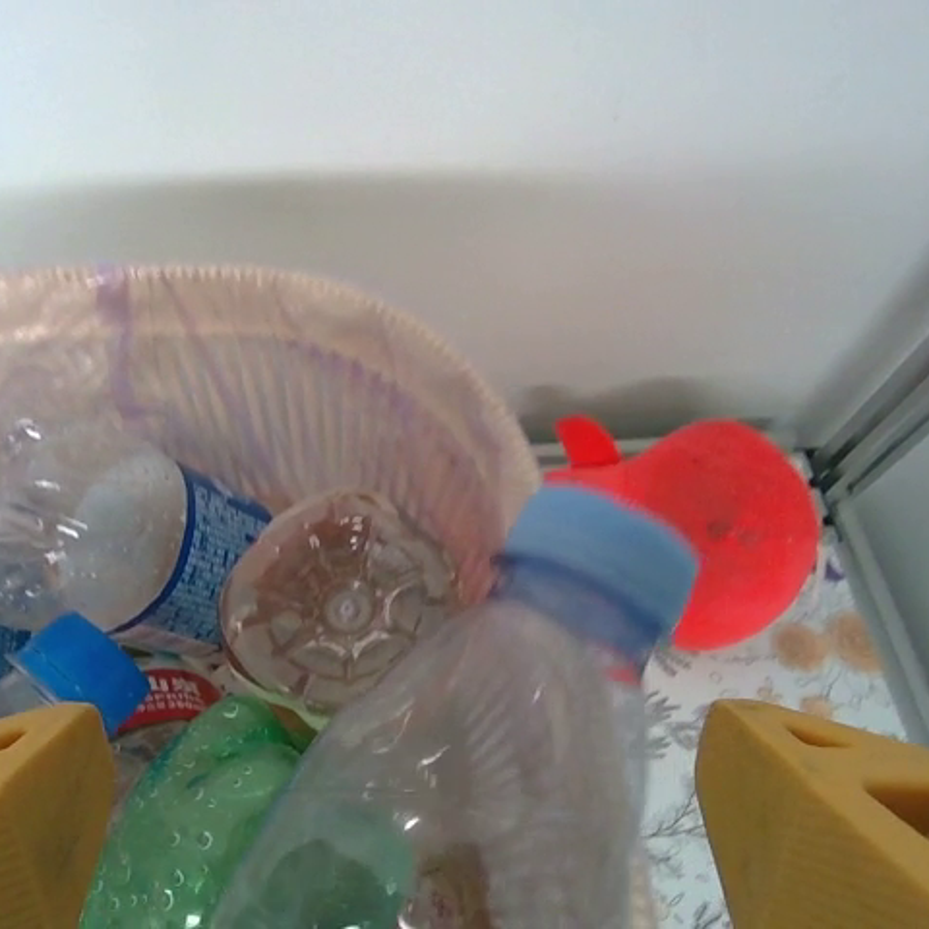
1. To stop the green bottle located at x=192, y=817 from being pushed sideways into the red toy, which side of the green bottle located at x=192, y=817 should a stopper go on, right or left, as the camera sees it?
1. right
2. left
1
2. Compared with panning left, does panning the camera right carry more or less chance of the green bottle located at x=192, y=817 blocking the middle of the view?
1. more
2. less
2
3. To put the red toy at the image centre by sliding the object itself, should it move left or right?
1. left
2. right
1
